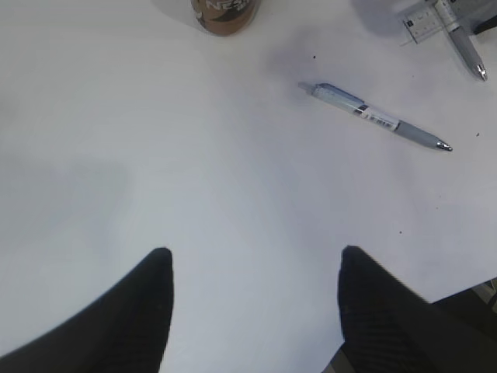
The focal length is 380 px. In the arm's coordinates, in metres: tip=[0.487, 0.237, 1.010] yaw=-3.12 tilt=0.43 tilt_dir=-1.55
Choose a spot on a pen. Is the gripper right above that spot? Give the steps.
Pen: at (327, 92)
Going straight down, the gripper lands at: (252, 224)
Offset right in the image ≈ 0.068 m
Offset up in the image ≈ 0.122 m
Image right, in the arm's axes = (cos(yaw), sin(yaw)) = (cos(-3.12), sin(-3.12)) = (-1.000, -0.022)
Image up, in the arm's axes = (-sin(yaw), cos(yaw)) = (0.022, -1.000)
Move = offset right * image right + offset up * image up = 0.068 * (-1.000, -0.022) + 0.122 * (0.022, -1.000) = (-0.065, -0.123) m
Target = tip + move = (0.487, 0.237) + (-0.065, -0.123) = (0.422, 0.114) m
Distance to move = sqrt((-0.065)^2 + (-0.123)^2) = 0.139 m
Lined up (within 0.02 m)? 0.139 >= 0.02, so no
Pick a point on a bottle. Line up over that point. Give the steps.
Bottle: at (221, 17)
Going straight down, the gripper lands at: (252, 224)
Offset right in the image ≈ -0.028 m
Offset up in the image ≈ 0.175 m
Image right, in the arm's axes = (cos(yaw), sin(yaw)) = (cos(-3.12), sin(-3.12)) = (-1.000, -0.022)
Image up, in the arm's axes = (-sin(yaw), cos(yaw)) = (0.022, -1.000)
Move = offset right * image right + offset up * image up = -0.028 * (-1.000, -0.022) + 0.175 * (0.022, -1.000) = (0.032, -0.174) m
Target = tip + move = (0.487, 0.237) + (0.032, -0.174) = (0.519, 0.063) m
Distance to move = sqrt(0.032^2 + (-0.174)^2) = 0.177 m
Lined up before the move (within 0.02 m)? 0.177 >= 0.02, so no
